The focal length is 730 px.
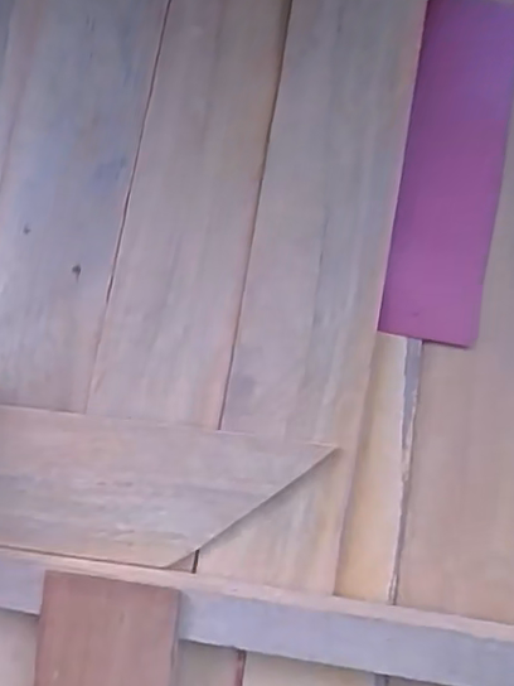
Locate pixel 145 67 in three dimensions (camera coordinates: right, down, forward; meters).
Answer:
(-0.068, -0.167, 0.436)

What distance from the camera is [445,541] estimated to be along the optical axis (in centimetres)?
41.9

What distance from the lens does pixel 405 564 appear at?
42.0 cm

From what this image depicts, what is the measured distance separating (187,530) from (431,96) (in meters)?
0.289

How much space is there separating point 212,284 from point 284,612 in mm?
186

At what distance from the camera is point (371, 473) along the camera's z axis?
42.2 centimetres

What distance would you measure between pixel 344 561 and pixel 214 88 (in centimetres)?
28.7

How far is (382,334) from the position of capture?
426 mm

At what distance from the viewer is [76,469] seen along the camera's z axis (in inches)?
16.82

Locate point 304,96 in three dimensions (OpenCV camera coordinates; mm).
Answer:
(28, -147, 428)

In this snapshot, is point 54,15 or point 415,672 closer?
point 415,672

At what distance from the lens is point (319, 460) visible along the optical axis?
0.418 metres

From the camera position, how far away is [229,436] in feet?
1.388

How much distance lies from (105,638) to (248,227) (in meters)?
0.243

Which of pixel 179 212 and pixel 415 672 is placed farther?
pixel 179 212

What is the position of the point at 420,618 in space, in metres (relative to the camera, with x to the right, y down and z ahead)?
(0.088, 0.148, 0.399)

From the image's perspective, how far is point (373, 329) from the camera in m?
0.422

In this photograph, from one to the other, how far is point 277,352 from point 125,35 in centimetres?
21.4

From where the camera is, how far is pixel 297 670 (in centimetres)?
42.3

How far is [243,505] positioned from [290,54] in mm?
265
